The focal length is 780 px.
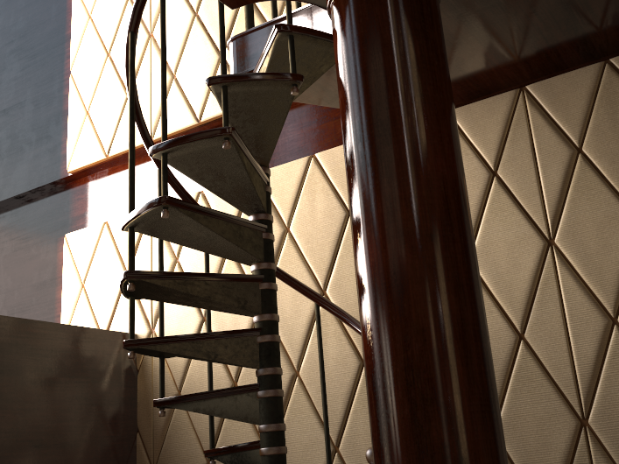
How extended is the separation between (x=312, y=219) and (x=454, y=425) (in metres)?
1.55

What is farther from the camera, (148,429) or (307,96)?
(148,429)

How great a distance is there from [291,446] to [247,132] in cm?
125

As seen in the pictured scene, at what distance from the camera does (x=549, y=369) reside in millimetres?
2509

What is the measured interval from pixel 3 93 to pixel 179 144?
283 cm

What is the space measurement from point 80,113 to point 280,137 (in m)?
1.28

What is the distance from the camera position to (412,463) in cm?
169

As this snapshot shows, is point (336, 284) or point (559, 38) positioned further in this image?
point (336, 284)

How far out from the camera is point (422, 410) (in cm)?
171

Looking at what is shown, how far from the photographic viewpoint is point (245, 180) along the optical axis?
7.90 ft

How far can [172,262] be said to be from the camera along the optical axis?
3.52 metres

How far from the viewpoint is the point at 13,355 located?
9.81ft

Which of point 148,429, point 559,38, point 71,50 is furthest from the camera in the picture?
point 71,50

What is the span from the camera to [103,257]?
149 inches

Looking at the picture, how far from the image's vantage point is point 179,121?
3.70m

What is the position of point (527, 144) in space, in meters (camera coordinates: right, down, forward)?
(0.77, -0.31, 2.71)

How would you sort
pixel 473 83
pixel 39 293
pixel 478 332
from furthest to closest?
1. pixel 39 293
2. pixel 473 83
3. pixel 478 332

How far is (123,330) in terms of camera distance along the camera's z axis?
11.8ft

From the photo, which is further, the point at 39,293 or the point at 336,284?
the point at 39,293

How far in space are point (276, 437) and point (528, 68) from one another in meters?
1.55

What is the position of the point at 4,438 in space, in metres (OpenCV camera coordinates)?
(-1.10, 0.74, 2.89)

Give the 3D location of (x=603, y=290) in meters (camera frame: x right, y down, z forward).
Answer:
(0.94, 0.19, 2.46)

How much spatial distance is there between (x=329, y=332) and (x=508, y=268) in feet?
2.43
